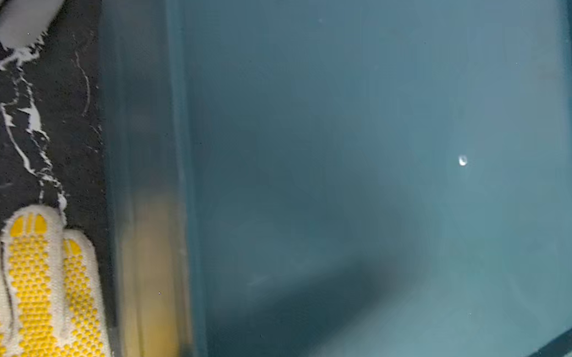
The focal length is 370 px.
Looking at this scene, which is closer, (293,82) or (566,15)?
(293,82)

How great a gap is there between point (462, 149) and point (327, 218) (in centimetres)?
6.1

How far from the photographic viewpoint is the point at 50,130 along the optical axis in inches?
10.43

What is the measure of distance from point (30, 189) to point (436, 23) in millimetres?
260

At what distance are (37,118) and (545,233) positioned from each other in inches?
11.79

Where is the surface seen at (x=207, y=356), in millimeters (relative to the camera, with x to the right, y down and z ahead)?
(-16, 34, 79)

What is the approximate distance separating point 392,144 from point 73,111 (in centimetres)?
24.0

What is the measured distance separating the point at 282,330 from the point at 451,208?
0.07 metres

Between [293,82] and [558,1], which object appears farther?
[558,1]

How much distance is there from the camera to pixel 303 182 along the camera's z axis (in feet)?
0.31

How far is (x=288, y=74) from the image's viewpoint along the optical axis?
94 millimetres

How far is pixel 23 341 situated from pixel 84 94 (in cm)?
15.2

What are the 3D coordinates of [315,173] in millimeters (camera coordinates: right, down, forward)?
(8, -1, 96)

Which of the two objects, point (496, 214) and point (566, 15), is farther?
point (566, 15)

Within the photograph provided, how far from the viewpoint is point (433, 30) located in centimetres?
11.9

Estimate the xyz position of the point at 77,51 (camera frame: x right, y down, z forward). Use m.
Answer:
(-0.140, -0.082, 0.272)

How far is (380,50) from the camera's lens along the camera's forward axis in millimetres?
109

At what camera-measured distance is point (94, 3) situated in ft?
0.91

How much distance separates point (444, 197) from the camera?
0.12 m

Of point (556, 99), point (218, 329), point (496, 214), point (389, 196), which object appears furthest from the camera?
point (556, 99)

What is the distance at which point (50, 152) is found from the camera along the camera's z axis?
264mm

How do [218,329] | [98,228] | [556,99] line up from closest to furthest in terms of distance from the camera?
[218,329], [556,99], [98,228]

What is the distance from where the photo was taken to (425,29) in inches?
4.62
